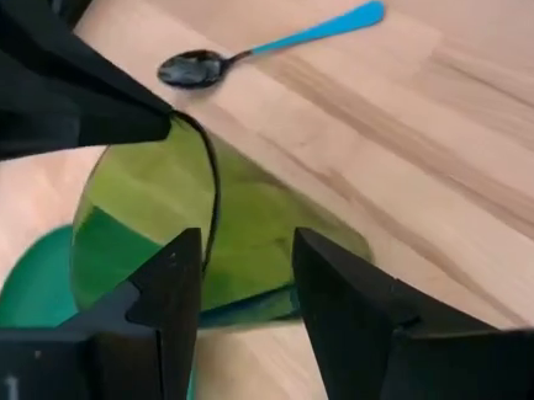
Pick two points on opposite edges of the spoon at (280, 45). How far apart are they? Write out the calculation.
Actual span ≈ 19.5 cm
Endpoints: (160, 79), (382, 18)
Span in pixels = √((382 - 160)² + (79 - 18)²) = 230 px
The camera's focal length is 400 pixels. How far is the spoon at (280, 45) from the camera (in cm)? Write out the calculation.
Depth = focal length × actual span / span in pixels = 400 × 19.5 / 230 = 33.9 cm
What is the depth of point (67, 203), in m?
0.440
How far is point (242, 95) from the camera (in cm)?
35.7
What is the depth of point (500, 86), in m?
0.261
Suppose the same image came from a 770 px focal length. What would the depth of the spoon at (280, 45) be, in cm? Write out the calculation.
Depth = focal length × actual span / span in pixels = 770 × 19.5 / 230 = 65.3 cm
